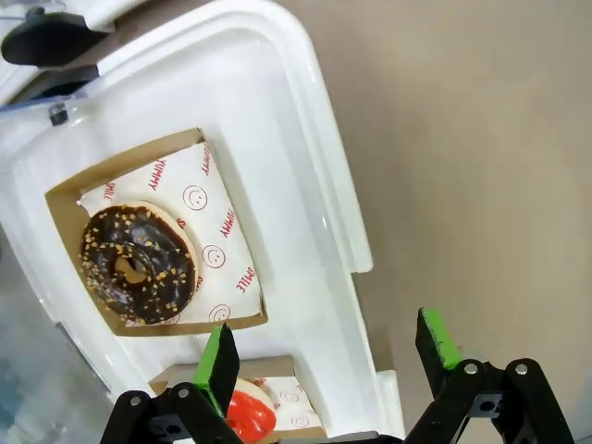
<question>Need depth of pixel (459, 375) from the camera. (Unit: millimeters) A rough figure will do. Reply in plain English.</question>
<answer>85 mm or so.</answer>
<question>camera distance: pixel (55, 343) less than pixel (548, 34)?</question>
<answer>no</answer>
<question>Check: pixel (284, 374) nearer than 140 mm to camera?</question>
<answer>no</answer>
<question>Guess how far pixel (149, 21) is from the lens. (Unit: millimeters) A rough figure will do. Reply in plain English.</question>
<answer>180 mm.</answer>
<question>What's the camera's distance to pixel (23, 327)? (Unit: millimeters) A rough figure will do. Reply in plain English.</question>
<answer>233 mm or so.</answer>
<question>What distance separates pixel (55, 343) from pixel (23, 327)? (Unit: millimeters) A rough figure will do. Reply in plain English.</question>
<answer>approx 41 mm</answer>
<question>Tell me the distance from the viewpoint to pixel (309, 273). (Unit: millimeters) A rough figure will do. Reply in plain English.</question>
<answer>Approximately 231 mm.</answer>
